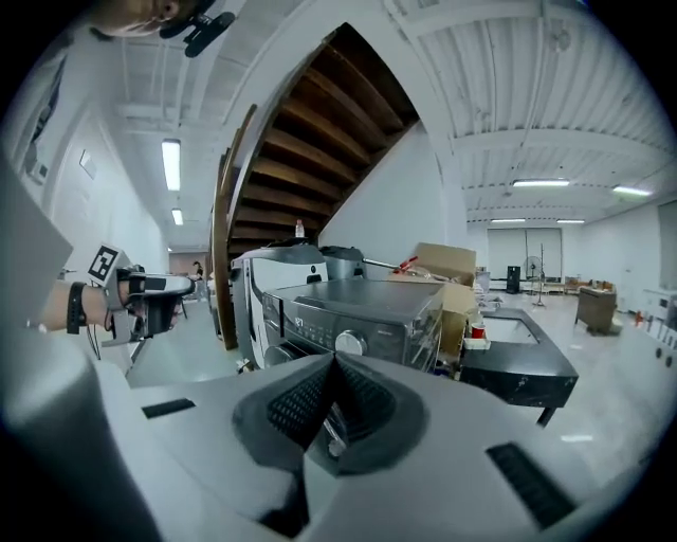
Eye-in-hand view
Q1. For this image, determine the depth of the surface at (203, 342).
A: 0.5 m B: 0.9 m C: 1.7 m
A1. C

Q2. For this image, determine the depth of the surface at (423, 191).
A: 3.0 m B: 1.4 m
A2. B

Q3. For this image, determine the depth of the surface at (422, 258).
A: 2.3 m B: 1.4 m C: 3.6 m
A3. B

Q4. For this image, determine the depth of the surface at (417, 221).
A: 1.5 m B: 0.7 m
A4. A

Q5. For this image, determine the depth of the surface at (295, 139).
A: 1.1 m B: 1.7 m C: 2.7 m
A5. A

